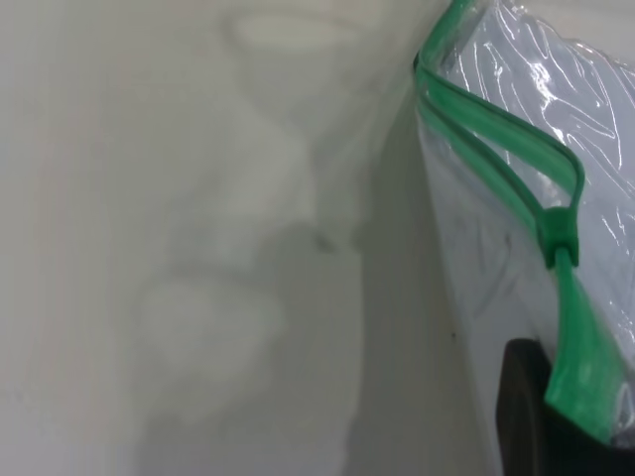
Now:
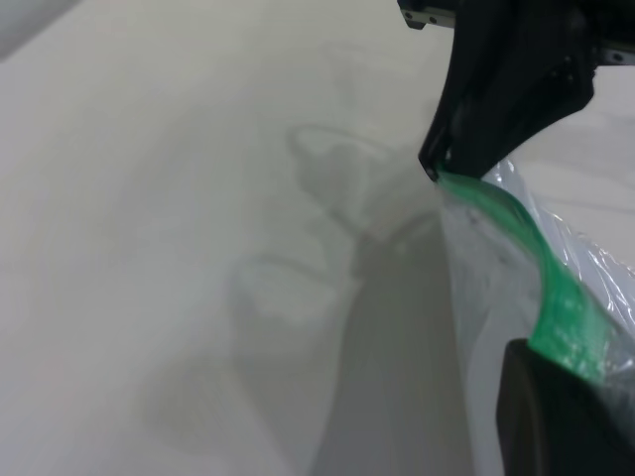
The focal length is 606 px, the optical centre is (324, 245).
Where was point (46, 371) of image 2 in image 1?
out of view
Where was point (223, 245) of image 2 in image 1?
[130, 206]
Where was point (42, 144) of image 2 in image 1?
out of view
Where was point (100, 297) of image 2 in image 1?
out of view
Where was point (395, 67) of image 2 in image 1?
out of view
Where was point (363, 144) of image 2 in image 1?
[309, 34]
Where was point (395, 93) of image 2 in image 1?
out of view
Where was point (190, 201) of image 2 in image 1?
[81, 150]
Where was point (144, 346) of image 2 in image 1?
[26, 370]
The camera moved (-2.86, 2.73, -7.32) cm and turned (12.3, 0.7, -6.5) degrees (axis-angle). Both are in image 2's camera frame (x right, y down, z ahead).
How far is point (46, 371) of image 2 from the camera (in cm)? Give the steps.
Match in image 1: out of view, so can't triangulate
Depth ~ 23.8 cm
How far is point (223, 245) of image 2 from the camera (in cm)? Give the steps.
Match in image 1: (130, 206)
Lens distortion: small
Without the rotation = (130, 206) rotated by (-12.3, -0.7, 6.5) degrees = (119, 314)
Parallax in x = 119 - 223 = -104 px
Pixels from centre = 119 - 324 = -205 px
Depth = (focal length * move right - pixels from centre * move ahead) / parallax = (606 * (-2.86) - (-205) * (-7.32)) / (-104) = (-1733.16 - 1500.6) / (-104) = -3233.76 / (-104) = 31.1 cm
